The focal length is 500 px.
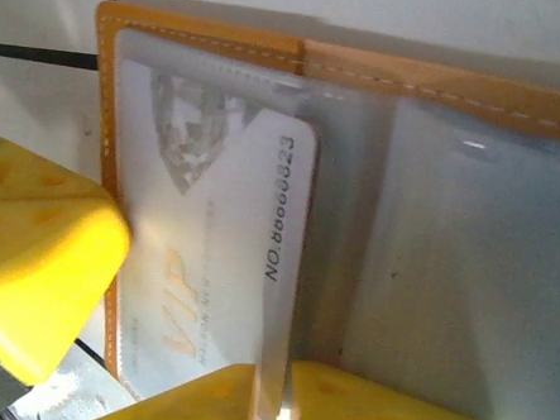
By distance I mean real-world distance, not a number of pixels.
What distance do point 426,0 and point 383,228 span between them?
0.03 m

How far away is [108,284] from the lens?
0.11 m

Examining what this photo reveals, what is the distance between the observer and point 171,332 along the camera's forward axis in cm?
11.4

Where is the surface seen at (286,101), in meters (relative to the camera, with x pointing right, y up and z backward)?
(0.001, 0.017, -0.077)

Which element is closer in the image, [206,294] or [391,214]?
[391,214]

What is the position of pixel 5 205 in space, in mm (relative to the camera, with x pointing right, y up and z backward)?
(-57, 1, -101)

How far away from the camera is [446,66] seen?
64mm

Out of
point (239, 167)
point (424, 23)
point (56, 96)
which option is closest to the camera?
point (424, 23)

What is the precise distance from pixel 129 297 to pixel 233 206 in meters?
0.05

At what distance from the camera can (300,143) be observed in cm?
7.6

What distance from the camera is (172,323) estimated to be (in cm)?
11.3

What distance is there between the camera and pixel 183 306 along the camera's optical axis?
0.11 meters

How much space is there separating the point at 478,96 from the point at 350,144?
0.02 metres

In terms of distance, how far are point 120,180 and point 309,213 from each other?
0.06 meters

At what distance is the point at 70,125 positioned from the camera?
0.14 metres

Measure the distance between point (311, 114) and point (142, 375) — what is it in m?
0.09

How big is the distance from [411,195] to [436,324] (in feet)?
0.06

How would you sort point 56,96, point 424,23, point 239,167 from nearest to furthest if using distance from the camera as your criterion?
point 424,23, point 239,167, point 56,96

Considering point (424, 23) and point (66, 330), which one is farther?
point (66, 330)

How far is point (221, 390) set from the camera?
7.8 centimetres

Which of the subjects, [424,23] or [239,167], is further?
[239,167]

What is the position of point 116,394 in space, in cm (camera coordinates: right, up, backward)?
(-5.5, -6.2, -16.6)

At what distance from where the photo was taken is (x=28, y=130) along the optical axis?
0.16 m
